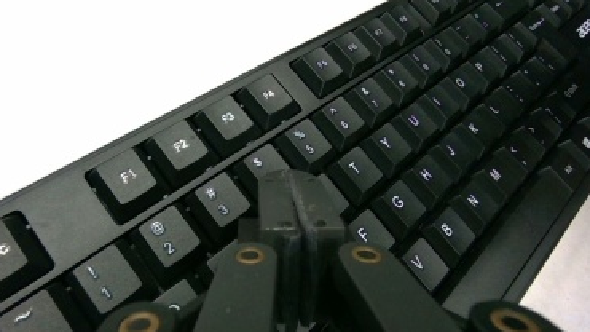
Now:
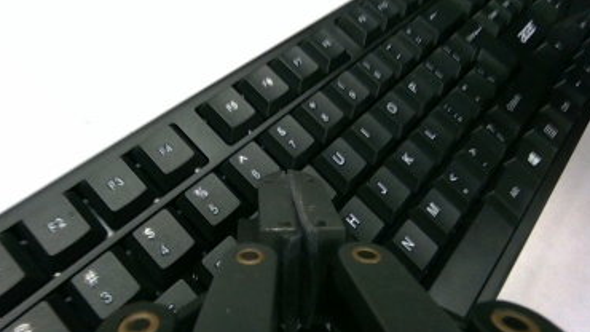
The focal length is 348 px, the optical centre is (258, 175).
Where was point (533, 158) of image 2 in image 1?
[587, 142]
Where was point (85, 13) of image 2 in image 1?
out of view
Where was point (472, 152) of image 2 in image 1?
[532, 129]
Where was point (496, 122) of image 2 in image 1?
[554, 106]
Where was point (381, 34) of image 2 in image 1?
[451, 15]
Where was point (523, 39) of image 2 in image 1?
[582, 34]
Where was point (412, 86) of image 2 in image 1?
[479, 65]
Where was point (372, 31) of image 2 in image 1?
[444, 11]
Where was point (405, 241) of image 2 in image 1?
[472, 198]
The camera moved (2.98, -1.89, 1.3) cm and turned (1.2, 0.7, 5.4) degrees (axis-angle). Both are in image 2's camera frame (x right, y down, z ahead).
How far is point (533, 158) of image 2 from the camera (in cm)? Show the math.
In image 1: (587, 142)
Lens distortion: small
Without the rotation = (587, 142) rotated by (-1.2, -0.7, -5.4) degrees = (574, 119)
Shift in x = 574 − 533 = 41 px
Pixels from centre = 574 − 258 = 316 px
Depth = (focal length × move right − pixels from centre × move ahead) ÷ shift = (348 × 2.98 − 316 × 1.3) ÷ 41 = (1037.04 − 410.8) ÷ 41 = 626.24 ÷ 41 = 15.3 cm
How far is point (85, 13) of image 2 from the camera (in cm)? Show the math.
In image 1: out of view, so can't triangulate
Depth by eye ≈ 16.0 cm
